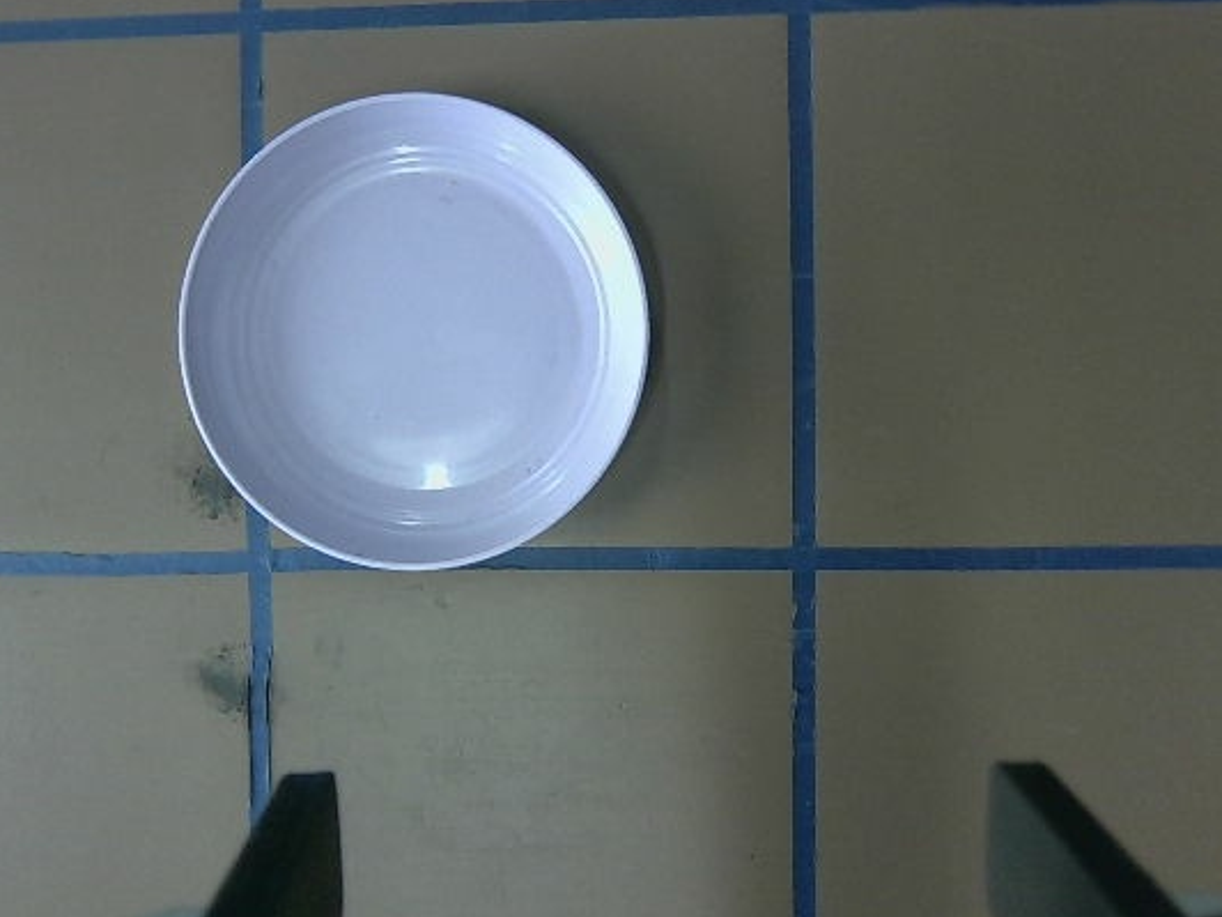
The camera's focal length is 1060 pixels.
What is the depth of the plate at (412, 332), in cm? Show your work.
Actual size ≈ 19.8 cm
Opposite edges: (390, 96), (438, 569)
Size in pixels = √((438 - 390)² + (569 - 96)²) = 475 px
Distance from the camera = focal length · actual size / size in pixels = 1060 · 19.8 / 475 = 44.2 cm
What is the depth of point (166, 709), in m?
0.476
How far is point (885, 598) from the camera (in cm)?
45.3
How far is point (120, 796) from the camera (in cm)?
47.8
